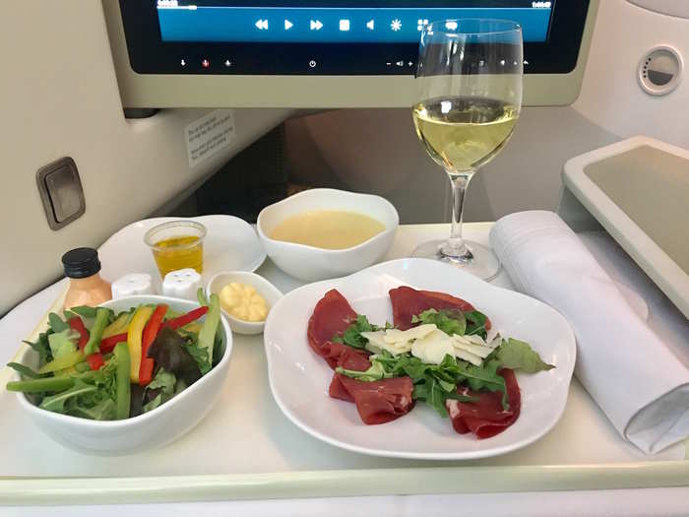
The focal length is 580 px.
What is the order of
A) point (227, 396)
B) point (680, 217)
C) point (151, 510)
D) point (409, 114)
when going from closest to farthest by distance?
point (151, 510) → point (227, 396) → point (680, 217) → point (409, 114)

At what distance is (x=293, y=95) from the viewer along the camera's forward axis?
2.19 feet

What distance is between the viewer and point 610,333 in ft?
1.42

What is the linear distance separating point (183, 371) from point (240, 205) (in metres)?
0.78

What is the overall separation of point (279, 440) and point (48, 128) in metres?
0.38

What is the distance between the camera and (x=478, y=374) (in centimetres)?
42

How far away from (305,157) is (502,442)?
970 millimetres

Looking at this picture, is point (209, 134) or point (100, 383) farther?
point (209, 134)

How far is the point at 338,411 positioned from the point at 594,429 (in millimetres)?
186

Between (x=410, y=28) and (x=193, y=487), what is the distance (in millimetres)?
506

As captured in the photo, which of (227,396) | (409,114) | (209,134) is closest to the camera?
(227,396)

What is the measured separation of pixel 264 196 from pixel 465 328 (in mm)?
765

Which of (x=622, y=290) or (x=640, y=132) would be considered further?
(x=640, y=132)

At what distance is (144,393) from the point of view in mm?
393

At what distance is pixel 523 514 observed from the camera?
379 millimetres

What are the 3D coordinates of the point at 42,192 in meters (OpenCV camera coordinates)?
(-0.29, -0.06, 0.55)

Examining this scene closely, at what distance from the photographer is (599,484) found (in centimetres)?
38

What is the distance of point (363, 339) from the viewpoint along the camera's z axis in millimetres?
467

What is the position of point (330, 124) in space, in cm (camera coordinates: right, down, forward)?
(-3, -28, 120)

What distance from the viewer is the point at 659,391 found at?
0.39 metres

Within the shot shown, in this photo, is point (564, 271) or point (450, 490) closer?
point (450, 490)

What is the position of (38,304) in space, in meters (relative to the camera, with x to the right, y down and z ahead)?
(-0.29, 0.04, 0.55)

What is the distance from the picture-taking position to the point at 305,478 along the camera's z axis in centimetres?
38
